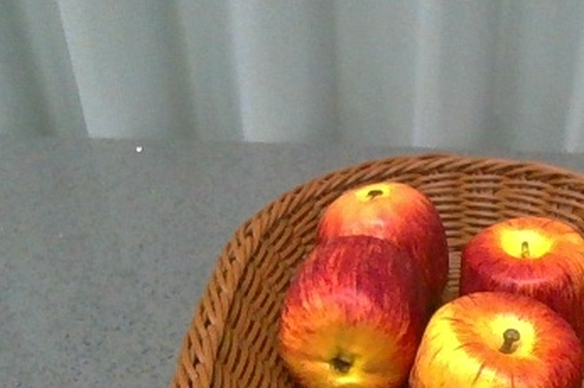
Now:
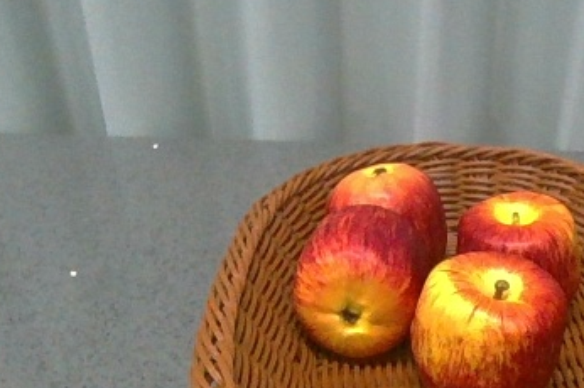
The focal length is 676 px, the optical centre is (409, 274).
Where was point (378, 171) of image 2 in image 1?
[373, 193]
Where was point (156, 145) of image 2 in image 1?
[139, 149]
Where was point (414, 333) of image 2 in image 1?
[413, 386]
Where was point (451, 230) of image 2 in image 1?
[453, 250]
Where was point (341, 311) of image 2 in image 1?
[332, 359]
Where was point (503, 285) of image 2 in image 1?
[513, 336]
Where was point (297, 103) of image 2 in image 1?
[289, 103]
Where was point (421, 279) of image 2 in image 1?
[420, 323]
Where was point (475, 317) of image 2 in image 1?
[481, 377]
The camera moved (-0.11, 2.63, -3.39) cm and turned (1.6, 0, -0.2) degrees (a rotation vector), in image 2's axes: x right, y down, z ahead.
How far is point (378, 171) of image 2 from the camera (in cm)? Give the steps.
Match in image 1: (373, 193)
Lens distortion: small
Corrected for the turn = (373, 193) rotated by (-1.6, 0, 0.2) degrees = (373, 212)
Shift in y = 212 − 171 = 41 px
Pixels from centre = 212 − 274 = -62 px
Depth = (focal length × move down − pixels from centre × move ahead) ÷ shift = (676 × 2.63 − (-62) × (-3.39)) ÷ 41 = (1777.88 − 210.18) ÷ 41 = 1567.7 ÷ 41 = 38.2 cm
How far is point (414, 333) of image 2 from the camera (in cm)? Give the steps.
Match in image 1: (413, 386)
Lens distortion: small
Corrected for the turn = (413, 386) rotated by (-1.6, 0, 0.2) degrees = (413, 406)
Shift in y = 406 − 333 = 73 px
Pixels from centre = 406 − 274 = 132 px
Depth = (focal length × move down − pixels from centre × move ahead) ÷ shift = (676 × 2.63 − 132 × (-3.39)) ÷ 73 = (1777.88 − (-447.48)) ÷ 73 = 2225.36 ÷ 73 = 30.5 cm
